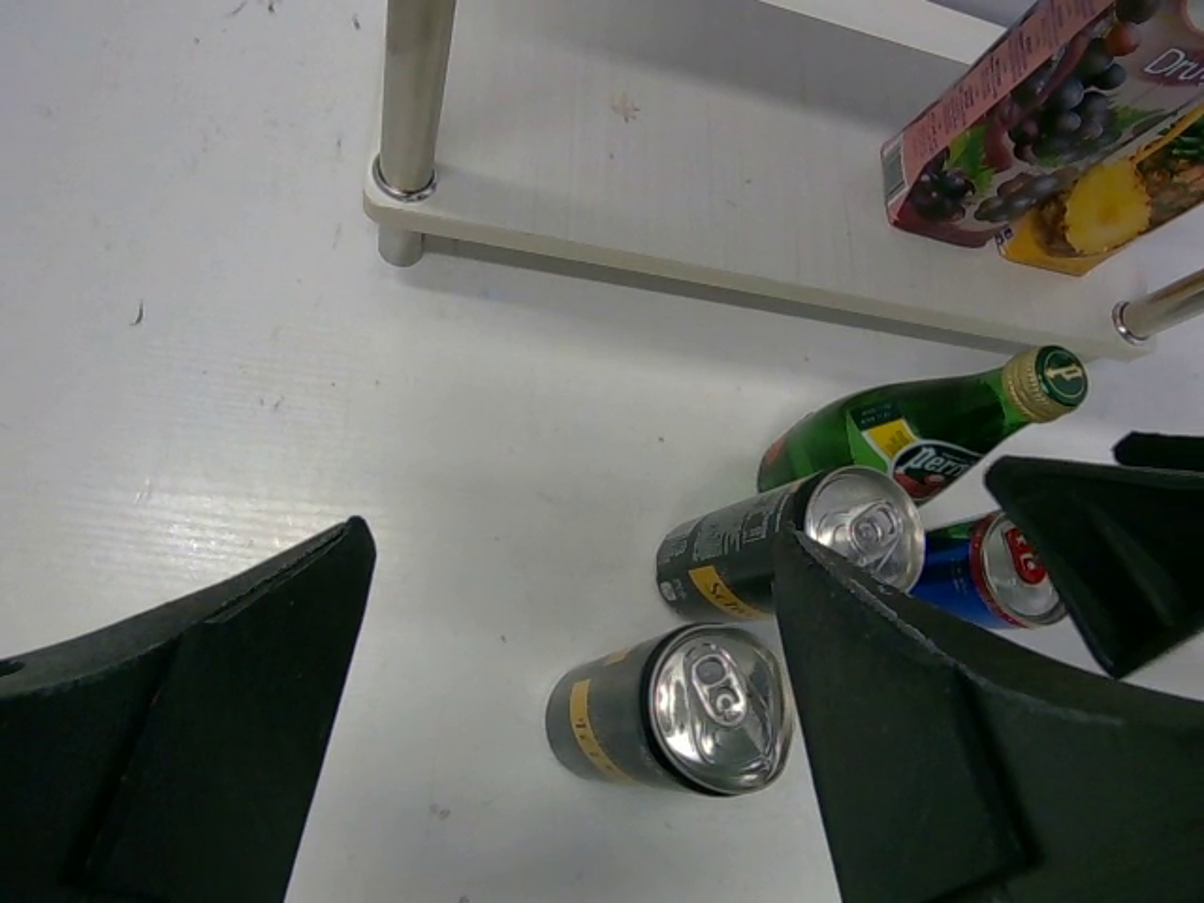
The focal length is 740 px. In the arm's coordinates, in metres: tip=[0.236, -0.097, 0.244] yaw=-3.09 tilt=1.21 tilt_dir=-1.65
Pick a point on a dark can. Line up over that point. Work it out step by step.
Dark can: pixel (683, 710)
Spot straight below the gripper: (440, 628)
Error right in the picture ≈ 0.065 m
Error up in the picture ≈ -0.034 m
Picture right, in the arm's axes = (cos(yaw), sin(yaw)) = (cos(-3.09), sin(-3.09)) = (-0.999, -0.052)
Picture up, in the arm's axes = (-sin(yaw), cos(yaw)) = (0.052, -0.999)
Move = error right × picture right + error up × picture up = 0.065 × (-0.999, -0.052) + (-0.034) × (0.052, -0.999) = (-0.067, 0.031) m
Target = tip + move = (0.236, -0.097) + (-0.067, 0.031) = (0.169, -0.066) m
Length of the move = √((-0.067)² + 0.031²) = 0.074 m
Lined up already (within 0.02 m)? 0.074 ≥ 0.02, so no
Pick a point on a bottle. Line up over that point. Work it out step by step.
Bottle: pixel (926, 431)
Spot straight below the gripper: (440, 628)
Error right in the picture ≈ 0.190 m
Error up in the picture ≈ 0.081 m
Picture right, in the arm's axes = (cos(yaw), sin(yaw)) = (cos(-3.09), sin(-3.09)) = (-0.999, -0.052)
Picture up, in the arm's axes = (-sin(yaw), cos(yaw)) = (0.052, -0.999)
Move = error right × picture right + error up × picture up = 0.190 × (-0.999, -0.052) + 0.081 × (0.052, -0.999) = (-0.186, -0.091) m
Target = tip + move = (0.236, -0.097) + (-0.186, -0.091) = (0.050, -0.188) m
Length of the move = √((-0.186)² + (-0.091)²) = 0.207 m
Lined up already (within 0.02 m)? 0.207 ≥ 0.02, so no
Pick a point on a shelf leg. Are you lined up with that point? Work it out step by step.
Shelf leg: pixel (407, 57)
Spot straight below the gripper: (440, 628)
Error right in the picture ≈ -0.043 m
Error up in the picture ≈ 0.196 m
Picture right, in the arm's axes = (cos(yaw), sin(yaw)) = (cos(-3.09), sin(-3.09)) = (-0.999, -0.052)
Picture up, in the arm's axes = (-sin(yaw), cos(yaw)) = (0.052, -0.999)
Move = error right × picture right + error up × picture up = -0.043 × (-0.999, -0.052) + 0.196 × (0.052, -0.999) = (0.053, -0.194) m
Target = tip + move = (0.236, -0.097) + (0.053, -0.194) = (0.289, -0.291) m
Length of the move = √(0.053² + (-0.194)²) = 0.201 m
Lined up (within 0.02 m)? 0.201 ≥ 0.02, so no
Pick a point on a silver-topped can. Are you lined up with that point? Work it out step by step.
Silver-topped can: pixel (984, 574)
Spot straight below the gripper: (440, 628)
Error right in the picture ≈ 0.210 m
Error up in the picture ≈ 0.019 m
Picture right, in the arm's axes = (cos(yaw), sin(yaw)) = (cos(-3.09), sin(-3.09)) = (-0.999, -0.052)
Picture up, in the arm's axes = (-sin(yaw), cos(yaw)) = (0.052, -0.999)
Move = error right × picture right + error up × picture up = 0.210 × (-0.999, -0.052) + 0.019 × (0.052, -0.999) = (-0.209, -0.030) m
Target = tip + move = (0.236, -0.097) + (-0.209, -0.030) = (0.027, -0.127) m
Length of the move = √((-0.209)² + (-0.030)²) = 0.211 m
Lined up (within 0.02 m)? 0.211 ≥ 0.02, so no
